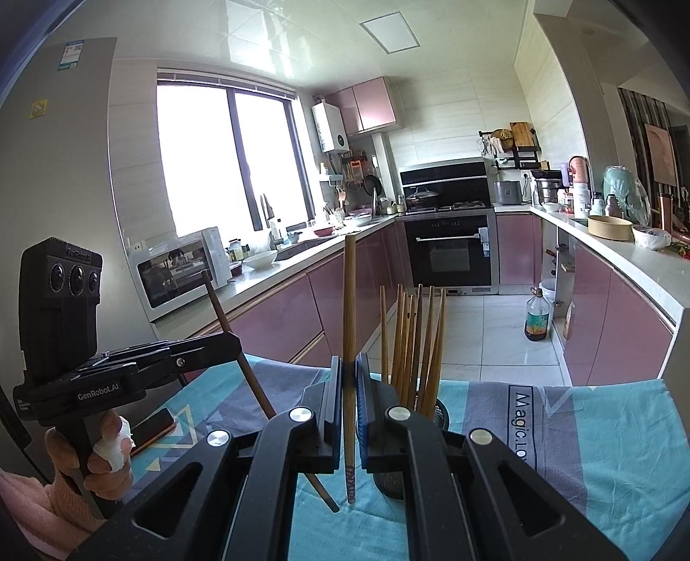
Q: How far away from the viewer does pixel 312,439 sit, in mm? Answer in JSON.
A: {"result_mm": 72}
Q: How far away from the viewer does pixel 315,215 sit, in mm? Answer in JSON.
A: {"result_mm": 2443}
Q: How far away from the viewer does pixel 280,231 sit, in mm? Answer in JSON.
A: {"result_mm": 1748}
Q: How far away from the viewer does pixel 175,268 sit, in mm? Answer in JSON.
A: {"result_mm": 817}
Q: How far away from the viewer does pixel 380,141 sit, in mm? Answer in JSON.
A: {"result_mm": 2499}
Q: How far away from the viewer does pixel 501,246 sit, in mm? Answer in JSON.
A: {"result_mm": 1972}
